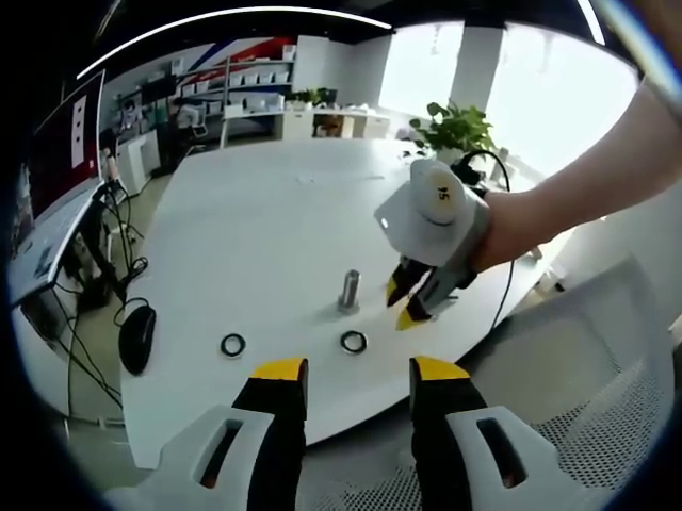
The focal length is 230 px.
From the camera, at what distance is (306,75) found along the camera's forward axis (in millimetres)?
3424

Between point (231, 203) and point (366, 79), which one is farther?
point (366, 79)

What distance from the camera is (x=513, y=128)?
178.1 cm

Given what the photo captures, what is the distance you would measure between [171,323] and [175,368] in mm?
75

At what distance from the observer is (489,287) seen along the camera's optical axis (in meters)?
0.387

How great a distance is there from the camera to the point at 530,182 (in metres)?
1.458

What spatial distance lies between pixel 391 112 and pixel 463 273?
4.134m

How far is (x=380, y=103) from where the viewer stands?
342.1 cm

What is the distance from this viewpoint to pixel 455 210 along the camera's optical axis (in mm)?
128

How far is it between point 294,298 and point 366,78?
186.55 inches

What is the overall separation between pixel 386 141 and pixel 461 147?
0.570 metres

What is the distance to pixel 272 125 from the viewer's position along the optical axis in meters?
3.817

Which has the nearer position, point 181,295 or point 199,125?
point 181,295

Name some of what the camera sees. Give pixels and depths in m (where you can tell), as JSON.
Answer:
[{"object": "grey mesh chair", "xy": [597, 426]}, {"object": "black mouse", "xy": [136, 339]}, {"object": "white table", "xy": [256, 234], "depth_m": 0.411}, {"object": "short metal threaded stud", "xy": [348, 290], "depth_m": 0.287}]

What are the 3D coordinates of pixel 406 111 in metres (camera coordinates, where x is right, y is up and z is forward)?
(0.849, 2.476, 3.105)

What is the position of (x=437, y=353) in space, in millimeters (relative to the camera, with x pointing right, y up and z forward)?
(112, -129, 276)

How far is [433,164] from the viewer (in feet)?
0.460

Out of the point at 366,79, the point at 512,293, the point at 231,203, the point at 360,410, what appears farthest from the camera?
the point at 366,79
